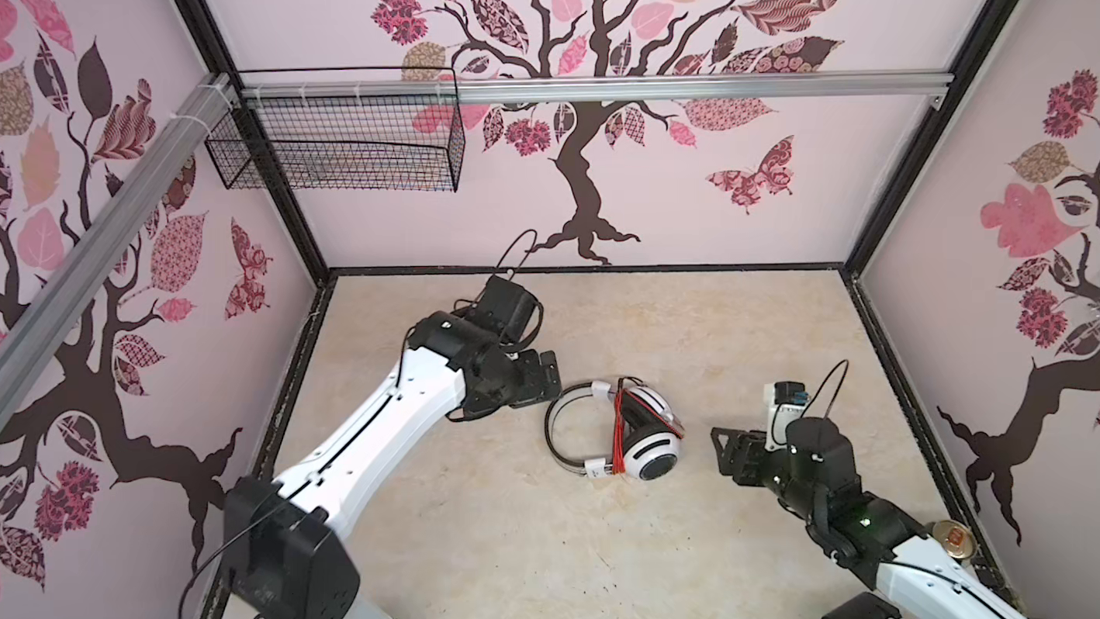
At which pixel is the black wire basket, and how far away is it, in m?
(316, 146), 1.227 m
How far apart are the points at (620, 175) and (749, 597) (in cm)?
76.6
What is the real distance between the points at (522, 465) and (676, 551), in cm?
28.0
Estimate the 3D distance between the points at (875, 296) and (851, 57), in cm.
52.6
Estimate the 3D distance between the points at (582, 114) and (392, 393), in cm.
68.7
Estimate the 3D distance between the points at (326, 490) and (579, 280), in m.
0.81
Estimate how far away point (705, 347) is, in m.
1.10
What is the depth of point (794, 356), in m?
1.09
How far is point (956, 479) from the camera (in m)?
0.98
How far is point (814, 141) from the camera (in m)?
1.07
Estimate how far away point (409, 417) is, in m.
0.50
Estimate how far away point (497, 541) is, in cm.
87.8
